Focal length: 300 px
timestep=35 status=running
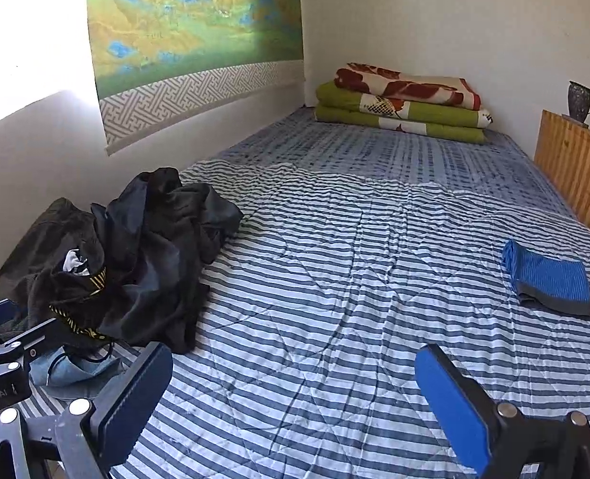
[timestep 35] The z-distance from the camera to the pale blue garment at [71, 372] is thirty centimetres.
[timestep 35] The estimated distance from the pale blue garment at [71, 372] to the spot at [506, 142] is one hundred eighty centimetres.
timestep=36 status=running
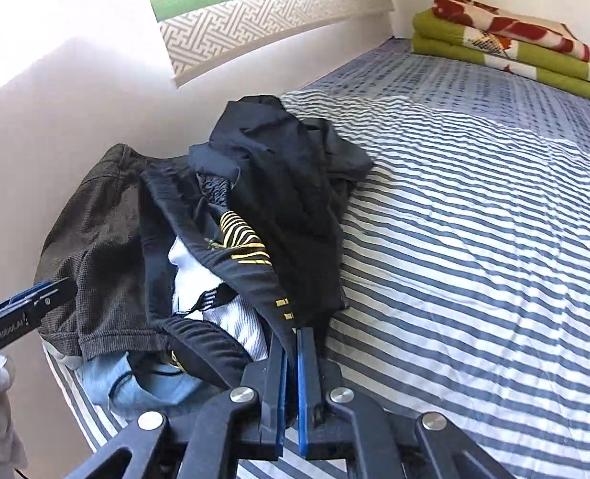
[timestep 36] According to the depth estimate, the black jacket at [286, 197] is thirty-two centimetres from the camera.
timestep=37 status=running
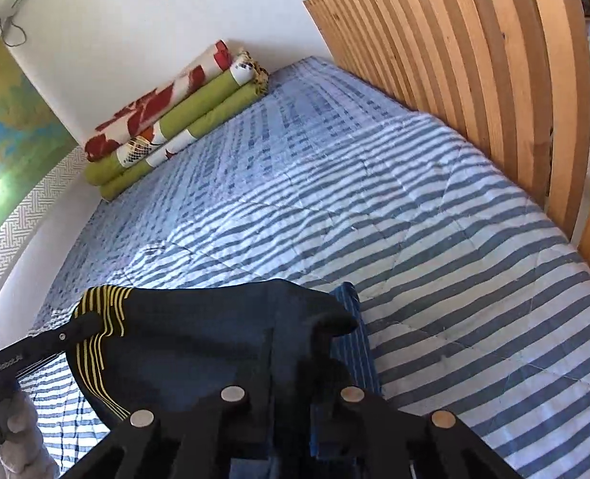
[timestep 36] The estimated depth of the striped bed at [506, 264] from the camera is thirty centimetres.
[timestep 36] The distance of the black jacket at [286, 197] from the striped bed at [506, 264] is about twenty-eight centimetres.
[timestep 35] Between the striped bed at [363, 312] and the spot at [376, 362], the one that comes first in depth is the spot at [376, 362].
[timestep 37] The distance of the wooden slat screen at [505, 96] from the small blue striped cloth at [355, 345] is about twenty-six centimetres.
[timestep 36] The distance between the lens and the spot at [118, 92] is forty-six centimetres.
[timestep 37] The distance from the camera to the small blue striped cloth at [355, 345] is nineteen centimetres.
